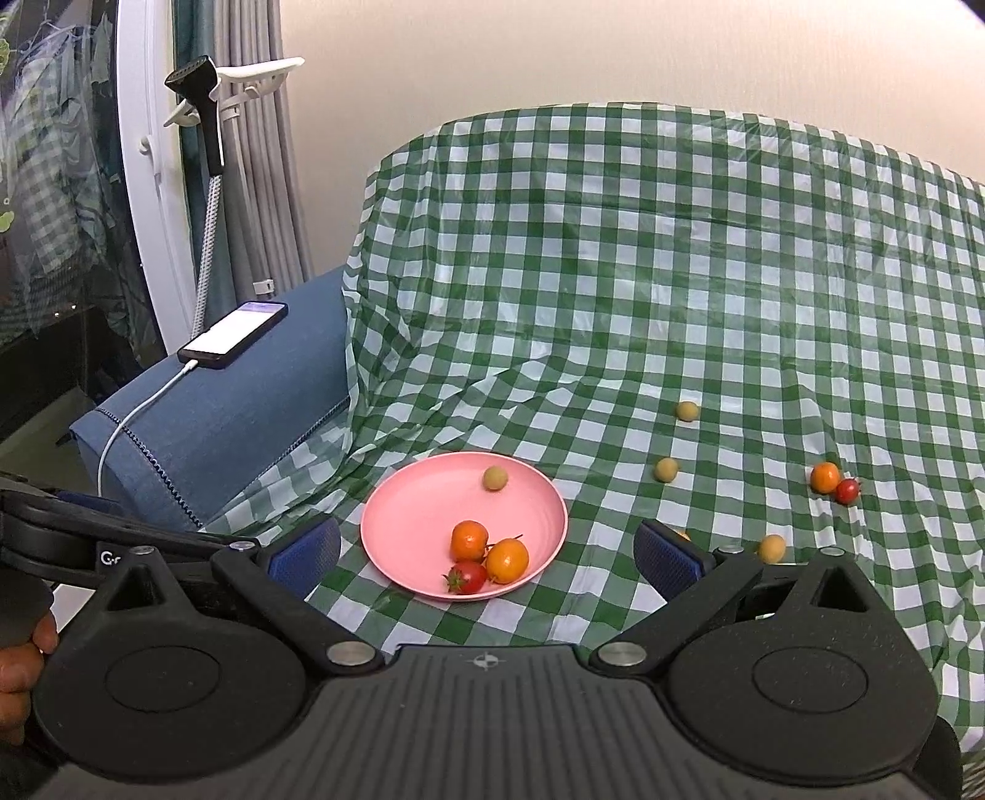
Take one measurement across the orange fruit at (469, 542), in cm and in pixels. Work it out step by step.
Physical size ≈ 3.6 cm
Edge pixels: (469, 520), (469, 560)
Size in the image = 560 - 520 = 40 px
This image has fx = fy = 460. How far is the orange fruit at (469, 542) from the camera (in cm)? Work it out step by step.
Distance = focal length · physical size / size in the image = 460 · 3.6 / 40 = 41.4 cm
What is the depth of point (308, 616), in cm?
6.5
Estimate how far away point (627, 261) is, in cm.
69.0
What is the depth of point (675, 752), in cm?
3.7
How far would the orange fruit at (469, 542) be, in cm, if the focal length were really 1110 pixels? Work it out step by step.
Distance = focal length · physical size / size in the image = 1110 · 3.6 / 40 = 99.9 cm
